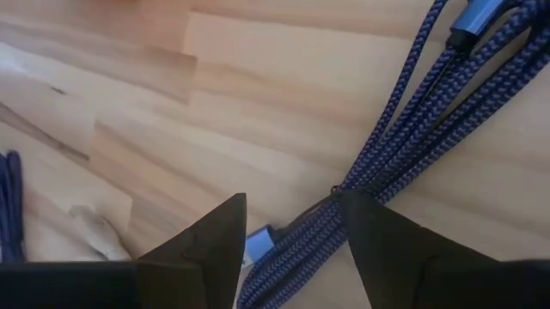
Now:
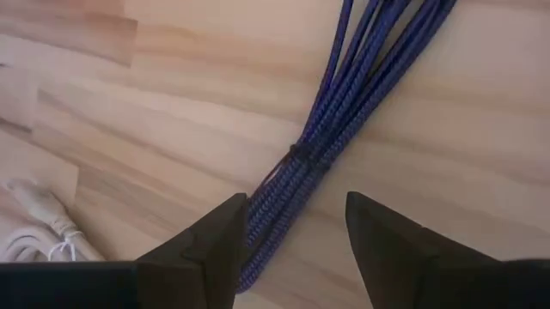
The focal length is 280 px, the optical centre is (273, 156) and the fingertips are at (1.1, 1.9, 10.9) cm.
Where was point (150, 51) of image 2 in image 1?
[209, 89]
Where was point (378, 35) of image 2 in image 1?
[444, 95]
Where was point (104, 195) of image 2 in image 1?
[157, 229]
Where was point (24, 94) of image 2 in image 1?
[82, 123]
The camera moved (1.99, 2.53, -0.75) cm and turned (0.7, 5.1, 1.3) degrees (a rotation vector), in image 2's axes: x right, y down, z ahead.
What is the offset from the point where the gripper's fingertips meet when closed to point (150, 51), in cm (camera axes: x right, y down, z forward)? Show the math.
Same point in image 1: (209, 89)
Lens distortion: small
With the camera's turn undone = (209, 89) rotated by (-0.7, -5.1, -1.3) degrees = (181, 93)
Parallax in y = 93 - 51 = 42 px
Pixels from centre = 93 - 156 = -63 px
Depth = (focal length · move down - pixels from centre · move ahead) / parallax = (280 · 2.53 - (-63) · (-0.75)) / 42 = (708.4 - 47.25) / 42 = 661.15 / 42 = 15.7 cm
Right of the camera = (x - centre x) · depth / focal length = (150 - 273) · 15.7 / 280 = -6.9 cm
Down from the camera = (y - centre y) · depth / focal length = (51 - 156) · 15.7 / 280 = -5.9 cm
Offset = (right, down, depth) - fingertips = (-6.9, -5.9, 15.7) - (1.1, 1.9, 10.9) = (-8.0, -7.8, 4.8) cm
Between the fingers? no
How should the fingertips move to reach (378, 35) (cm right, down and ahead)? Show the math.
Same point in image 1: (444, 95)
Lens distortion: small
With the camera's turn undone = (444, 95) rotated by (-0.7, -5.1, -1.3) degrees = (410, 98)
Parallax in y = 98 - 35 = 63 px
Pixels from centre = 98 - 156 = -58 px
Depth = (focal length · move down - pixels from centre · move ahead) / parallax = (280 · 2.53 - (-58) · (-0.75)) / 63 = (708.4 - 43.5) / 63 = 664.9 / 63 = 10.6 cm
Right of the camera = (x - centre x) · depth / focal length = (378 - 273) · 10.6 / 280 = 4.0 cm
Down from the camera = (y - centre y) · depth / focal length = (35 - 156) · 10.6 / 280 = -4.6 cm
Offset = (right, down, depth) - fingertips = (4.0, -4.6, 10.6) - (1.1, 1.9, 10.9) = (2.9, -6.5, -0.3) cm
Between the fingers? no
